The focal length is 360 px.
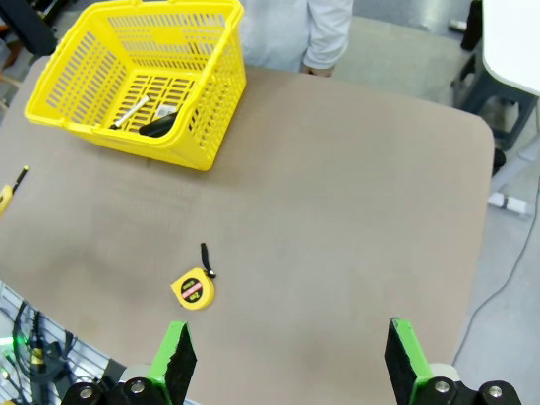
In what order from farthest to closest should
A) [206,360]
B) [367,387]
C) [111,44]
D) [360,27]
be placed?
[360,27] > [111,44] > [206,360] > [367,387]

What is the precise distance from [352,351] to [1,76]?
2762 mm

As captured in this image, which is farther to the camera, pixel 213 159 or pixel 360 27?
pixel 360 27

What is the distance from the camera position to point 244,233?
1.852ft

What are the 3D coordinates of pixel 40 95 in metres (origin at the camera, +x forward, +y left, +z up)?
(0.526, 0.408, 0.194)

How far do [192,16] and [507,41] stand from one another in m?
0.632

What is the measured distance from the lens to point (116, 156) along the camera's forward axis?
0.664 m

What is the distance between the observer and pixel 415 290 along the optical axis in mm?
488

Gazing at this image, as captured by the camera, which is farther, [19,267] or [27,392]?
[27,392]

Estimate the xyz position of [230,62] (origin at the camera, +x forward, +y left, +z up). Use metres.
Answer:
(0.515, 0.061, 0.214)

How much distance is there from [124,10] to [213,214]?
1.333ft

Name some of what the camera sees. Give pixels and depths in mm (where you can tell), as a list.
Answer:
- white marker [133,110]: 661 mm
- basket [81,123]

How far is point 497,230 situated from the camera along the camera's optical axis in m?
1.300

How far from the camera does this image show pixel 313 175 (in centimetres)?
57.0

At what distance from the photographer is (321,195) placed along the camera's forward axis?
55.8 centimetres

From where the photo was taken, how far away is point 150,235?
598 mm

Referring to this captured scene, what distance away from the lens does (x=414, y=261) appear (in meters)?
0.500

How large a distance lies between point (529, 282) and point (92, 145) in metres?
1.626
